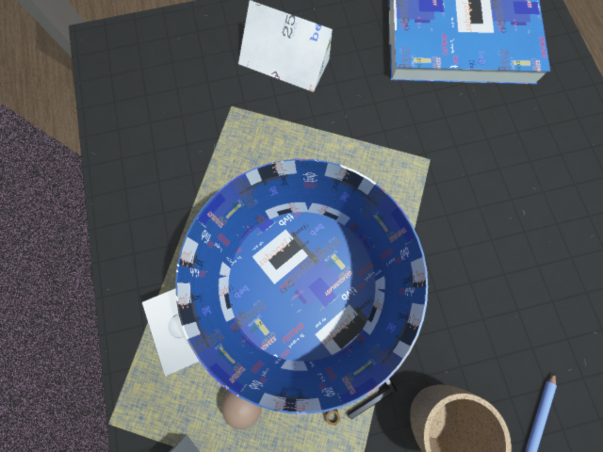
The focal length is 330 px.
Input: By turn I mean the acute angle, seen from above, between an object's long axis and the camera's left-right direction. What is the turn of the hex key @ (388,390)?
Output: 30 deg.
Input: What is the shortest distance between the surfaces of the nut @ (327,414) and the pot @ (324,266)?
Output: 0.053 m.
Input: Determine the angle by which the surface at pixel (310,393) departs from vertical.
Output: 7 deg.
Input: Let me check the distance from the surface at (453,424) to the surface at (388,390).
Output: 0.087 m.
